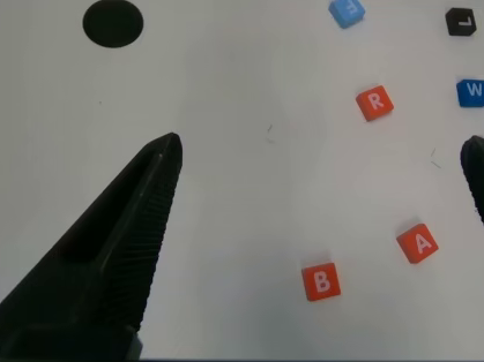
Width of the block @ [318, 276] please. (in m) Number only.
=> 0.031
